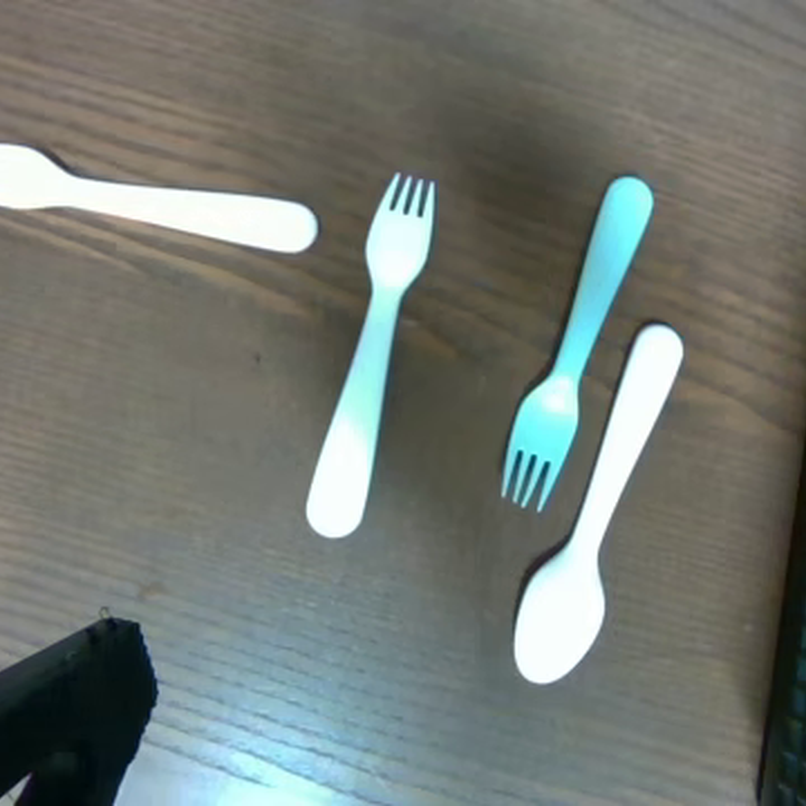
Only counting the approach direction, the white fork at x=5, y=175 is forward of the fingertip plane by 23.8 cm.
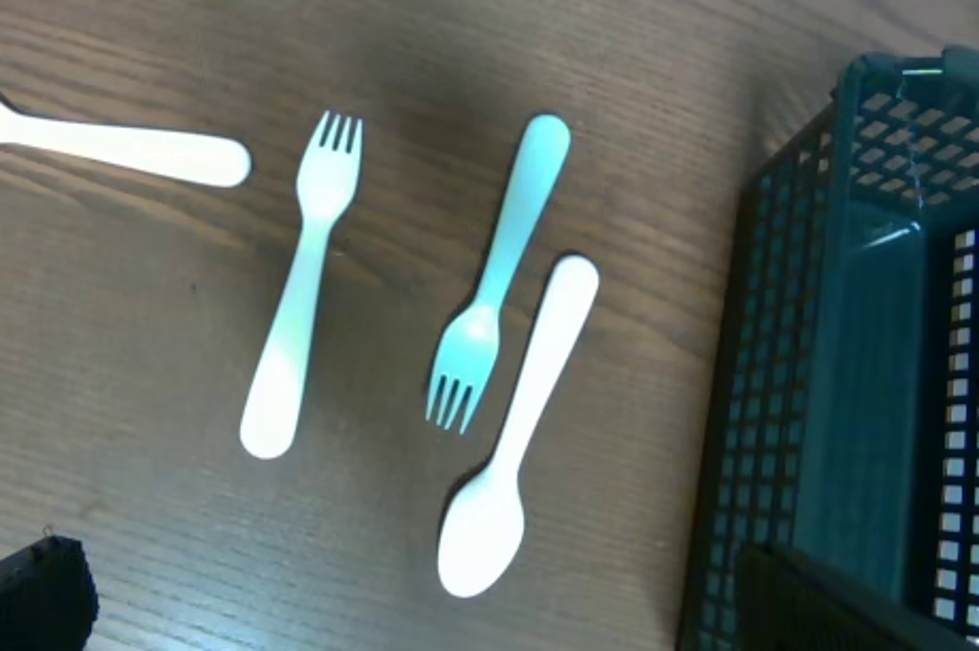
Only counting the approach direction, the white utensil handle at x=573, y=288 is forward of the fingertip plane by 22.5 cm.
